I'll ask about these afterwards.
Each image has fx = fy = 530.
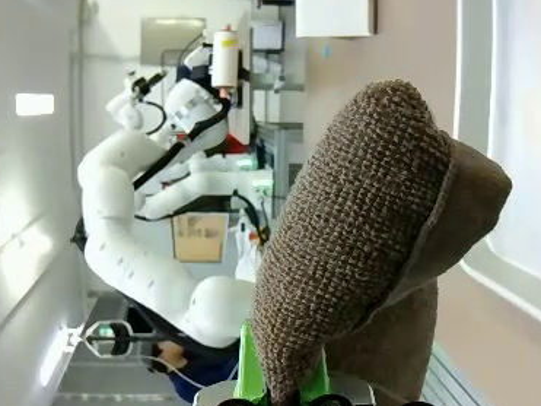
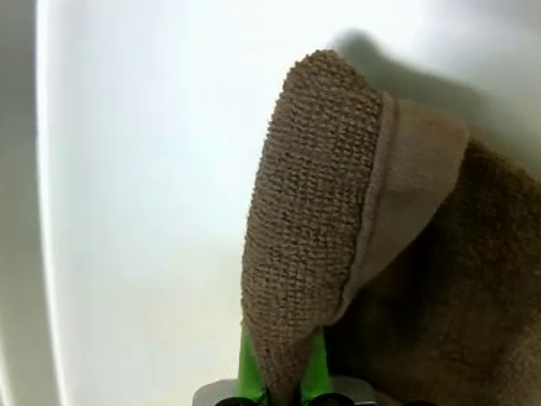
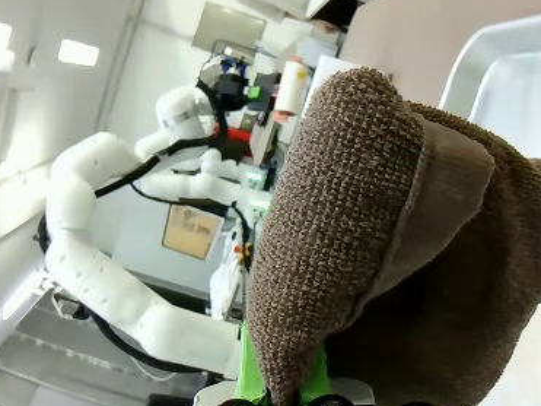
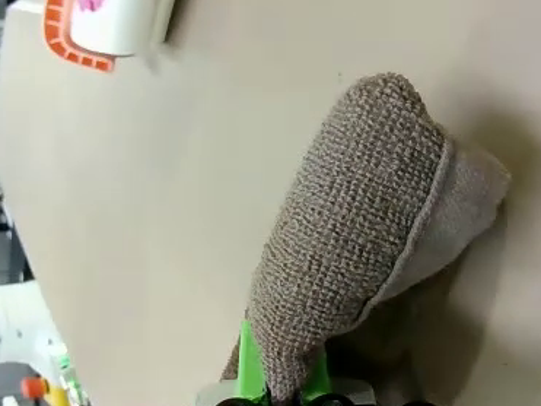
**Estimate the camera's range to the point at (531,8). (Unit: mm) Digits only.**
144

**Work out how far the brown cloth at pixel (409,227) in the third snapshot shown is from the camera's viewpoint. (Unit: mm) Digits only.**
110

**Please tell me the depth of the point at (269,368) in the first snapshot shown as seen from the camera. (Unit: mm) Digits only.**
117

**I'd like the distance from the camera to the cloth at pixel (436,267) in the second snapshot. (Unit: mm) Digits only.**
128

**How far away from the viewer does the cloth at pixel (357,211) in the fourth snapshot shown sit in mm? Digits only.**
107

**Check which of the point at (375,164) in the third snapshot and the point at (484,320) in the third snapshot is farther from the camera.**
point at (484,320) in the third snapshot

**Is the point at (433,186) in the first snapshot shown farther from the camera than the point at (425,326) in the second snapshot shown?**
no

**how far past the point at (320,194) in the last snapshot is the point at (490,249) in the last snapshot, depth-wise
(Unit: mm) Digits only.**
47

